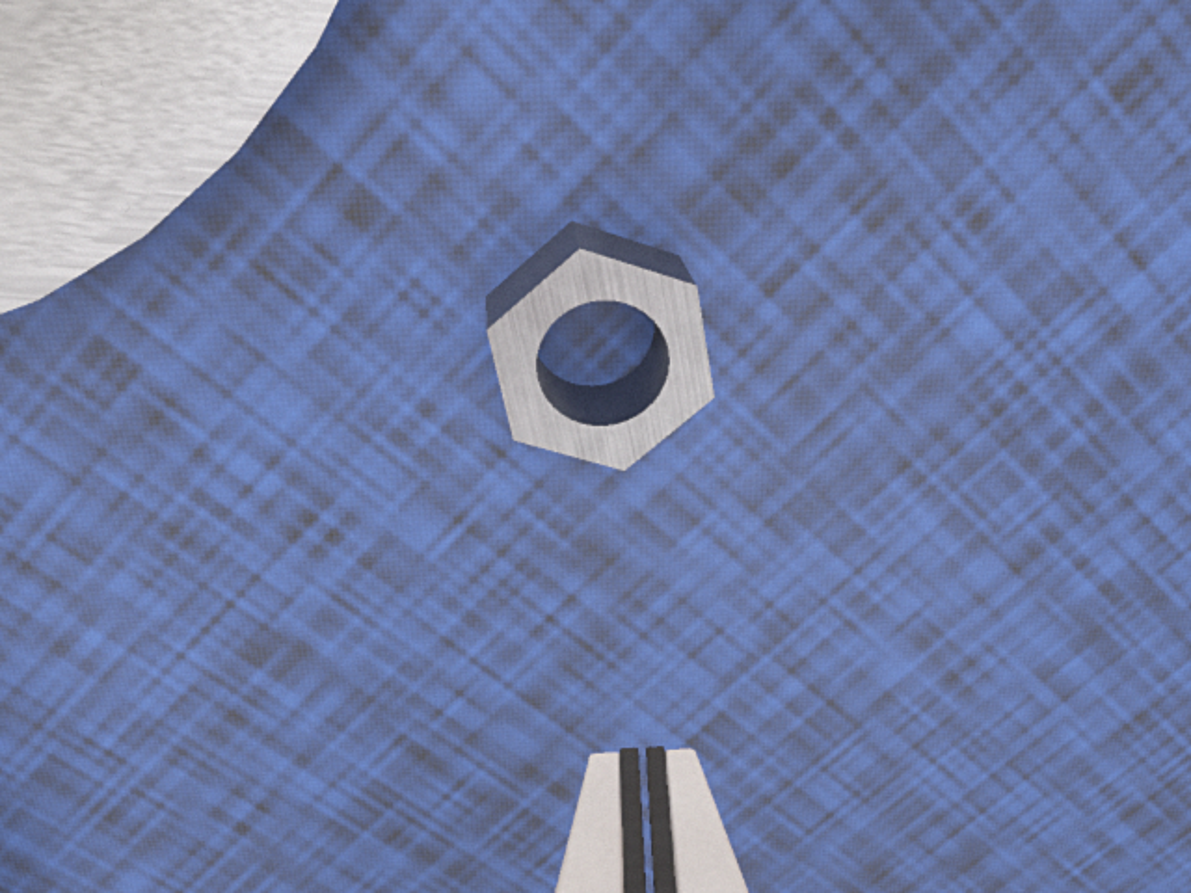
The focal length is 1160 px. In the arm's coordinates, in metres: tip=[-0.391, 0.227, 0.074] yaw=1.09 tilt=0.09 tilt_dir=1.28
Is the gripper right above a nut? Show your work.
Nut: pixel (622, 402)
Where the gripper would land: (561, 352)
Gap right in the picture ≈ 0.010 m
Gap up in the picture ≈ -0.007 m
Picture right, in the arm's axes = (cos(yaw), sin(yaw)) = (cos(1.09), sin(1.09)) = (0.462, 0.887)
Picture up, in the arm's axes = (-sin(yaw), cos(yaw)) = (-0.887, 0.462)
Move = gap right × picture right + gap up × picture up = 0.010 × (0.462, 0.887) + (-0.007) × (-0.887, 0.462) = (0.011, 0.006) m
New position = tip + move = (-0.391, 0.227) + (0.011, 0.006) = (-0.380, 0.233) m
Distance to move = √(0.011² + 0.006²) = 0.013 m
Lined up (within 0.02 m)? 0.013 < 0.02, so yes
